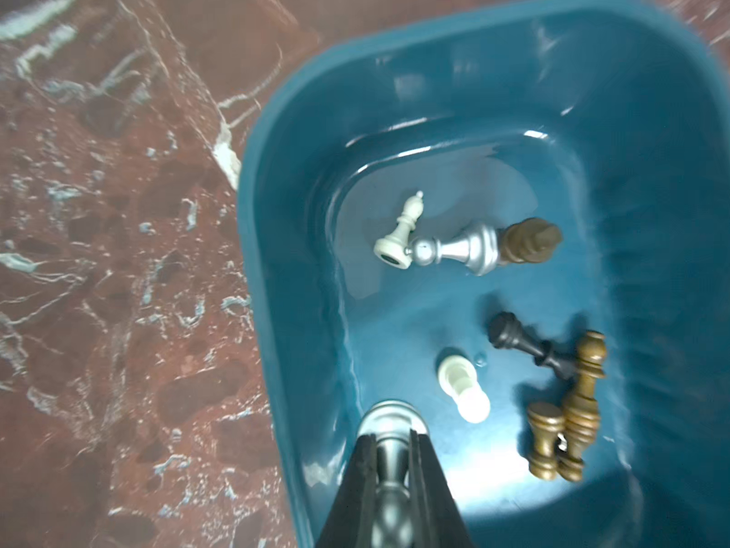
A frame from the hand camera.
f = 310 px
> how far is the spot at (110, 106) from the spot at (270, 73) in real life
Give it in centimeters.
Just about 8.9 cm.
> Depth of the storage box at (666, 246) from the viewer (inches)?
4.5 in from the camera.
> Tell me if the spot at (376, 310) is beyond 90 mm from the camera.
yes
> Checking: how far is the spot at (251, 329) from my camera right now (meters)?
Somewhere near 0.173 m.
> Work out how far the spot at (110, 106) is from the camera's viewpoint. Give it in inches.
Approximately 7.0 in.
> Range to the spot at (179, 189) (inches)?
Somewhere near 6.9 in.
